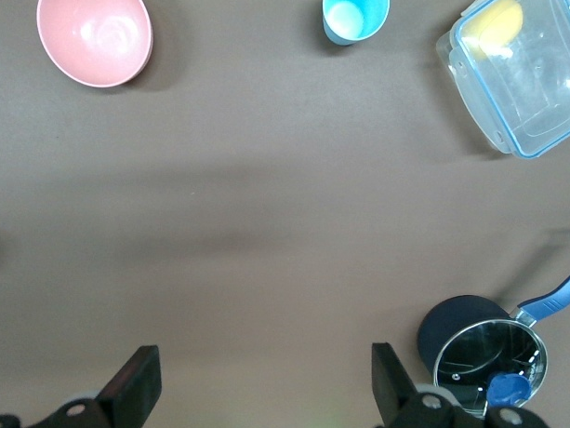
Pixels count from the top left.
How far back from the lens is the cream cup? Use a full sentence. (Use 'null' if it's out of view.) null
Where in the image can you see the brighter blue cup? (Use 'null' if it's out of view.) (x=356, y=16)
